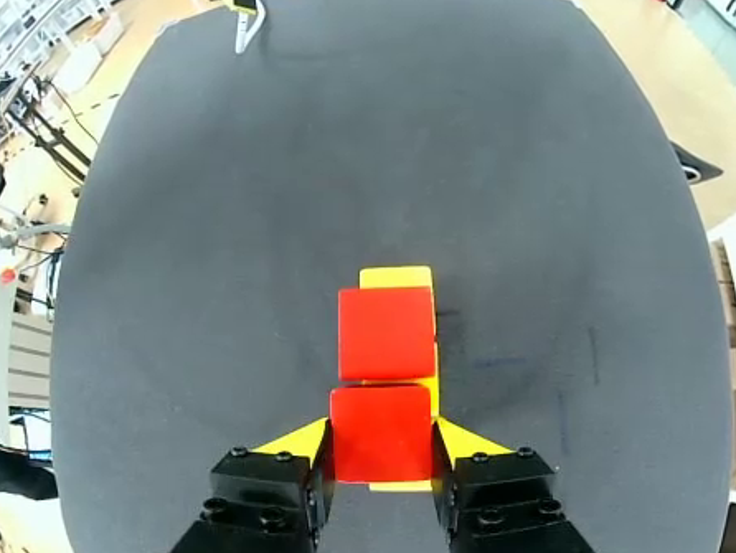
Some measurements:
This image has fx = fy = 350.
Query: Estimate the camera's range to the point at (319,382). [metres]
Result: Roughly 0.22 metres.
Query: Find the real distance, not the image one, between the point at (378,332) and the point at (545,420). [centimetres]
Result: The distance is about 17 centimetres.
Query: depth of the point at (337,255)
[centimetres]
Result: About 25 centimetres from the camera.
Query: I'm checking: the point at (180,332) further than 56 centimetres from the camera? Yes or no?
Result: No
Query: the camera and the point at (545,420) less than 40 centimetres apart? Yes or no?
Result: Yes
